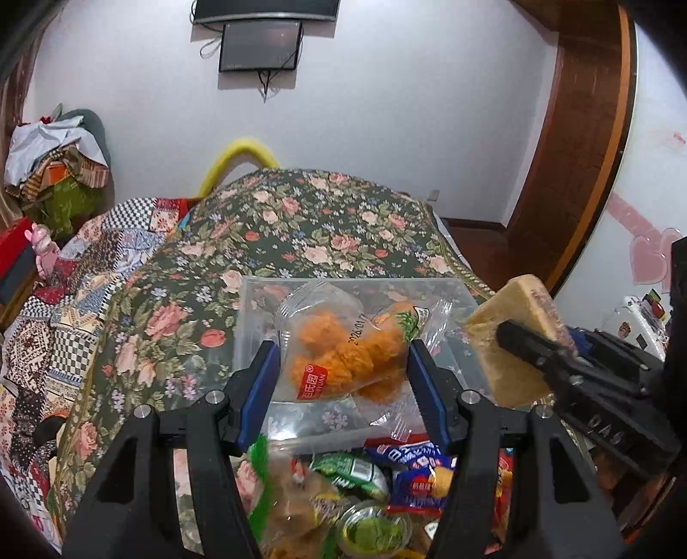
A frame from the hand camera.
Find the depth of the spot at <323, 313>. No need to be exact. 0.12 m.
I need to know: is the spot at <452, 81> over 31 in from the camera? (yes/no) Yes.
